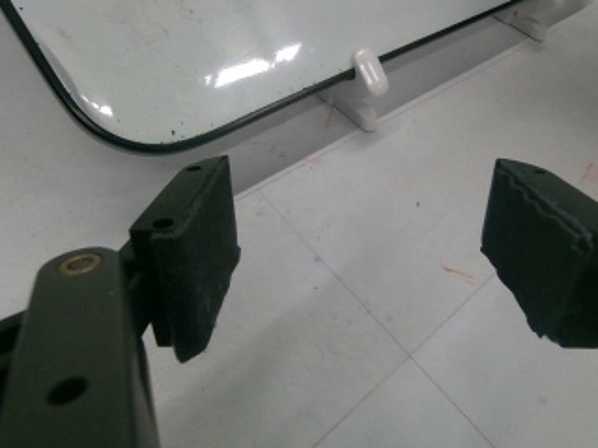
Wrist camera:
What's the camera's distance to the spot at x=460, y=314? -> The camera is 14.9 cm from the spot at x=460, y=314.
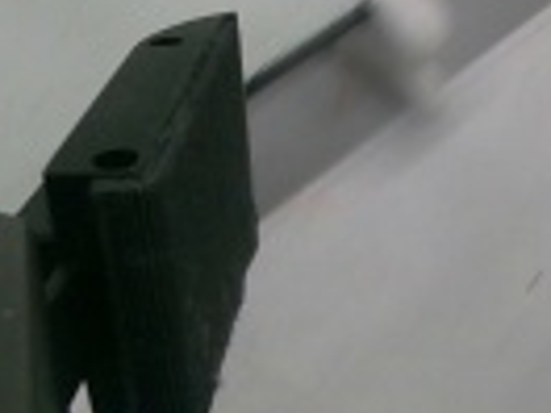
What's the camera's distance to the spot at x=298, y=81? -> The camera is 22.1 cm from the spot at x=298, y=81.
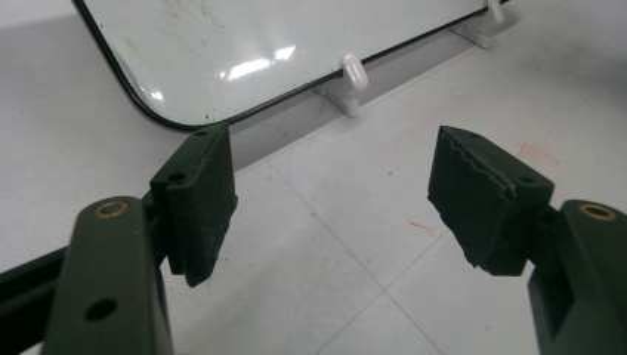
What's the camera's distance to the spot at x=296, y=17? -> The camera is 17.6 cm from the spot at x=296, y=17.
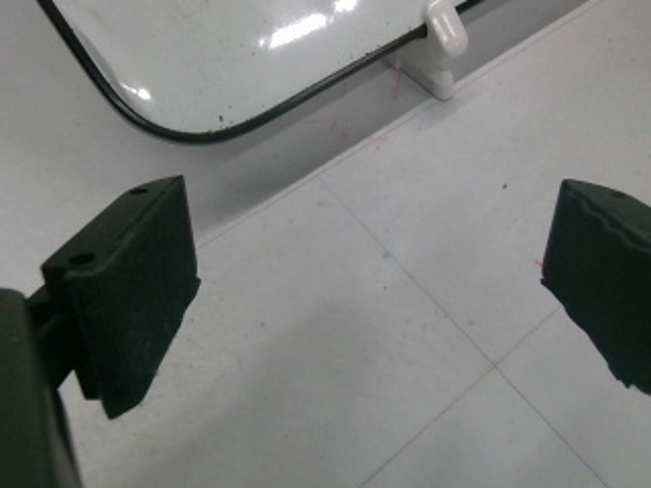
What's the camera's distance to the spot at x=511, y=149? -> The camera is 17.3 cm from the spot at x=511, y=149.
